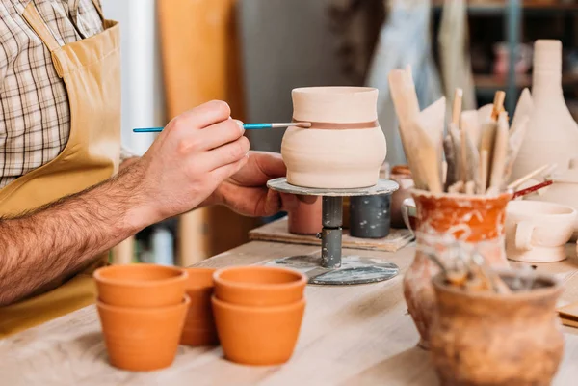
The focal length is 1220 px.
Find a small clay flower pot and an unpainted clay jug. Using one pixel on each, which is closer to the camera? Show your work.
Small clay flower pot: at (258, 331), depth ≈ 116.2 cm
Unpainted clay jug: at (334, 138), depth ≈ 145.6 cm
Compare the depths: 116.2 < 145.6
Closer: small clay flower pot
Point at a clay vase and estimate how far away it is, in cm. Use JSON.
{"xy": [450, 227], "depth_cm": 119.7}
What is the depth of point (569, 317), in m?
1.322
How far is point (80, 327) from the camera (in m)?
1.292
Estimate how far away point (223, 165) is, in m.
1.490
